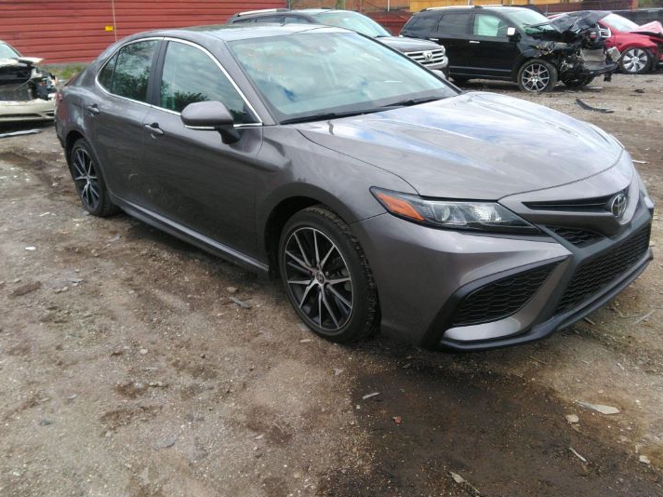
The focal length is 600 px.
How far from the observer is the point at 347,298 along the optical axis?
124 inches

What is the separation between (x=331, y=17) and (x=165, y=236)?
295 inches

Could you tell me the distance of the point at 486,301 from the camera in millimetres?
2674

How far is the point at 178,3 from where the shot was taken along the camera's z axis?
21.0 m

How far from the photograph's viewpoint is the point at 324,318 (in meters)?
3.37

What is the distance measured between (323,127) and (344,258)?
0.79 m

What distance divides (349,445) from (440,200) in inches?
44.7

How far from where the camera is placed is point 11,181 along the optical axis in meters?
6.98

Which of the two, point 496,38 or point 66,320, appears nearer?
point 66,320

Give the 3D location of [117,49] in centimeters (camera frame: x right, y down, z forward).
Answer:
(-178, -165, 492)

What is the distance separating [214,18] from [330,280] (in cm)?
2132

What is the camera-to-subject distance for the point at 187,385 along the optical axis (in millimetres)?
3074

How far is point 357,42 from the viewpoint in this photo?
4422 mm

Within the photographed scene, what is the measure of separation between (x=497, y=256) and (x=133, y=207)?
3134mm

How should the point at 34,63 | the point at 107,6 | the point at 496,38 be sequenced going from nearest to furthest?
1. the point at 34,63
2. the point at 496,38
3. the point at 107,6

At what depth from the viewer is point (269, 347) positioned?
3.39m

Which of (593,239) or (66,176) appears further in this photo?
(66,176)

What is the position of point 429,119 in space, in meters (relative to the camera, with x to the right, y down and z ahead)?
(0.56, -0.73, 3.44)

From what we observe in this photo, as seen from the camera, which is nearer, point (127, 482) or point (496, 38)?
point (127, 482)

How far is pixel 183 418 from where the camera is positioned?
283 cm

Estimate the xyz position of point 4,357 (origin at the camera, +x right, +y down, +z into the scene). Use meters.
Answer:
(-1.83, 0.61, 3.35)

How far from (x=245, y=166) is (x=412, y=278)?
127 centimetres

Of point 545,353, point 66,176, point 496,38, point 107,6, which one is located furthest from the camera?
point 107,6
